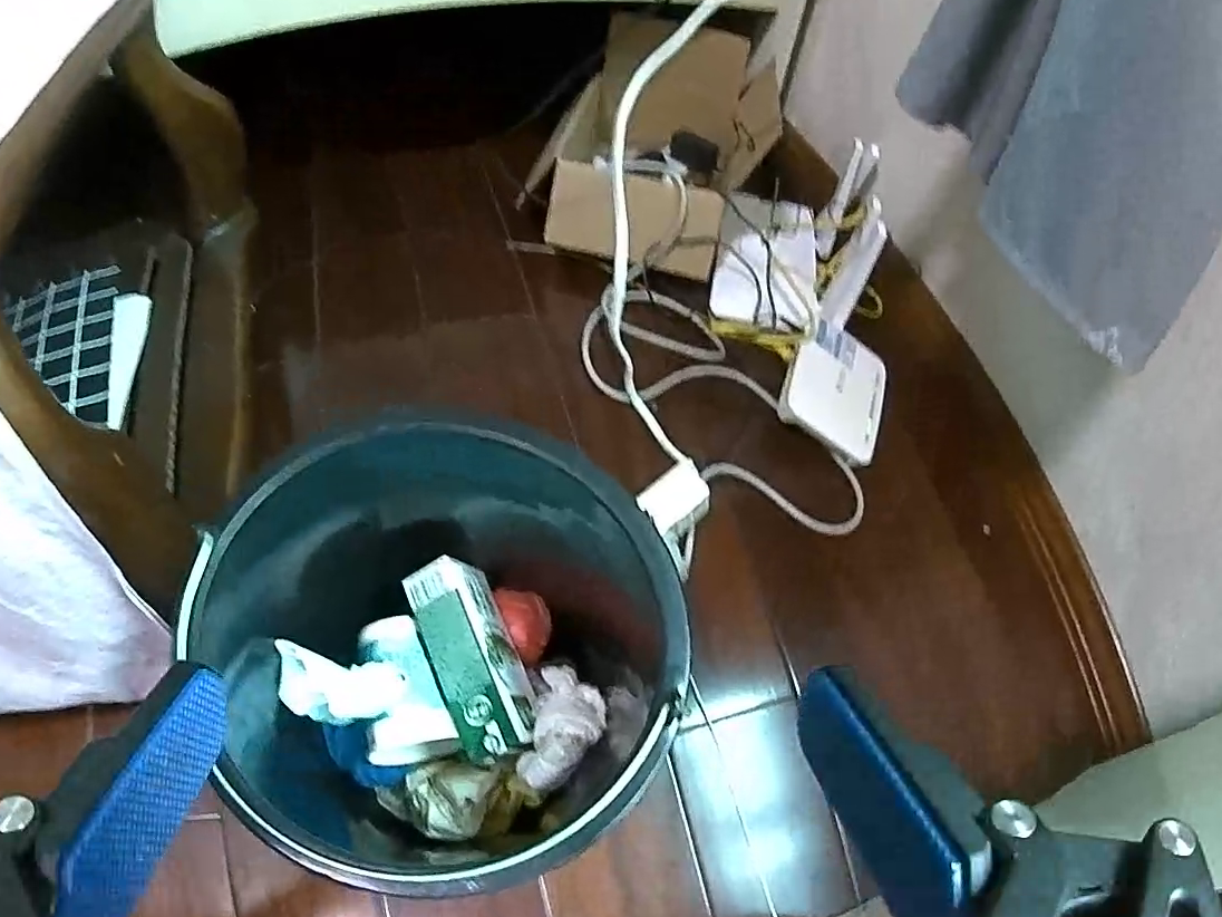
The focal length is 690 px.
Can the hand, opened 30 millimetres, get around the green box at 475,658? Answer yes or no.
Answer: no
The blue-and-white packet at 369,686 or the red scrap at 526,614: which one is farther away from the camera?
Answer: The more distant is the red scrap.
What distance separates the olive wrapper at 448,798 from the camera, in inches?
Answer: I'd estimate 16.2 inches.
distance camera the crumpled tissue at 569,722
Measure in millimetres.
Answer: About 395 millimetres from the camera.
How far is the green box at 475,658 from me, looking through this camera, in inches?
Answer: I'd estimate 16.1 inches.
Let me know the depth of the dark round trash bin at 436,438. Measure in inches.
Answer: Approximately 14.4 inches.
